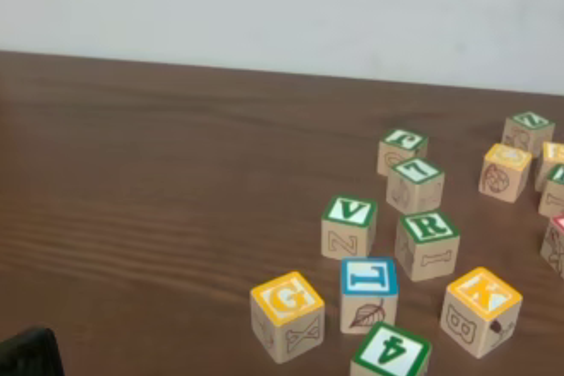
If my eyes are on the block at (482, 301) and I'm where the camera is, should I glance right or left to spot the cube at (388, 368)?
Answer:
left
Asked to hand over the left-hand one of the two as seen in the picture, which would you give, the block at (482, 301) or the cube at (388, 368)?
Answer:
the cube
